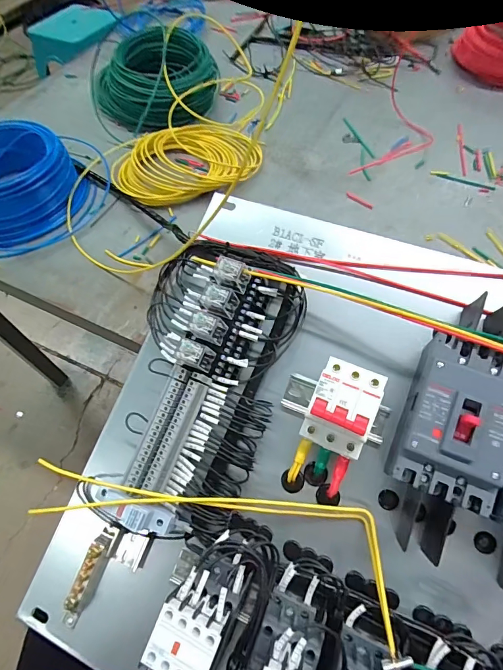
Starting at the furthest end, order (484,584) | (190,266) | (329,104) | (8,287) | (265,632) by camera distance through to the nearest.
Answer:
1. (329,104)
2. (8,287)
3. (190,266)
4. (484,584)
5. (265,632)

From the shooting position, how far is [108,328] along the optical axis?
478mm

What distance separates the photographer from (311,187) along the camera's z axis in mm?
593

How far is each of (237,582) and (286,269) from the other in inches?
11.53

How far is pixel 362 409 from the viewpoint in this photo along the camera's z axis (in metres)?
0.327

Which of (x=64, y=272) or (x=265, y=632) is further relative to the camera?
(x=64, y=272)

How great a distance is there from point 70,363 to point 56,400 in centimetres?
11.2

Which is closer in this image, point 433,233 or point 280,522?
point 280,522

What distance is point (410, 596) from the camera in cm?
34.2

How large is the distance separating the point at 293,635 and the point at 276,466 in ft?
0.504

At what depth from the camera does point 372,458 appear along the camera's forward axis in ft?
1.246

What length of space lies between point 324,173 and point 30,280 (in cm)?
45.7

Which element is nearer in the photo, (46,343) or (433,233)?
(433,233)

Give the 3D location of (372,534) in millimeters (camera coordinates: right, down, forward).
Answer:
(106, 174, 343)

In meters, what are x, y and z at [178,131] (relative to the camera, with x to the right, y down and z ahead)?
(-0.121, -0.336, 0.648)

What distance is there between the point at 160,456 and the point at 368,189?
0.478m

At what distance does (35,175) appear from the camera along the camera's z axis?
565mm

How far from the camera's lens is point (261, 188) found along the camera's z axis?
1.929 feet

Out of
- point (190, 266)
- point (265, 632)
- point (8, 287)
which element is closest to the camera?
point (265, 632)

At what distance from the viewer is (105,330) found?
48.0 cm

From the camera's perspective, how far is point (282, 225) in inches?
18.16

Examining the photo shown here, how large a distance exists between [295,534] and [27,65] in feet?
9.165

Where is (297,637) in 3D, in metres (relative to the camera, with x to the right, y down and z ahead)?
(0.031, 0.205, 0.266)
